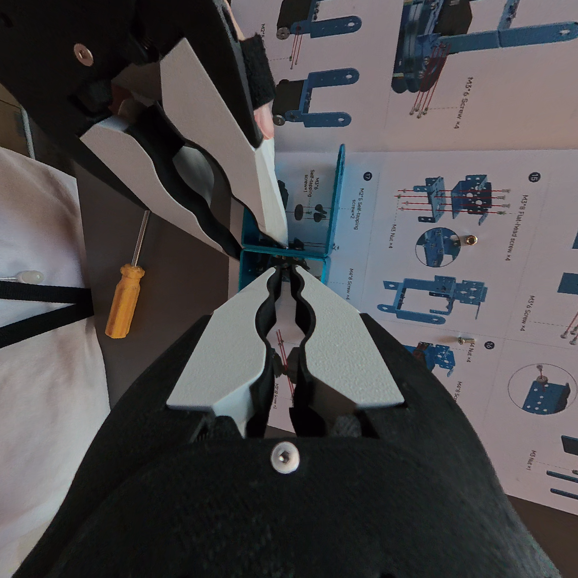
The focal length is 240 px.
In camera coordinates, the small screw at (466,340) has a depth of 6.0 in.
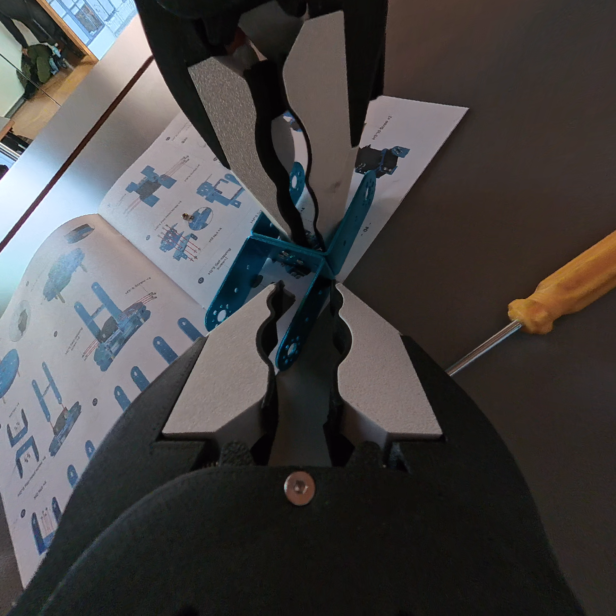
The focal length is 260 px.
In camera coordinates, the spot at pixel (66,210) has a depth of 12.0 in.
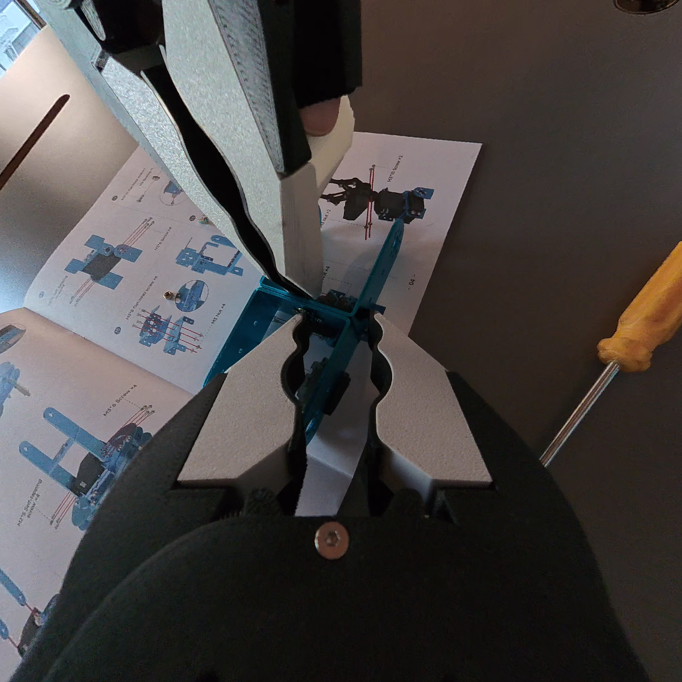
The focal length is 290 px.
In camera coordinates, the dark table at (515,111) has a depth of 7.2 in.
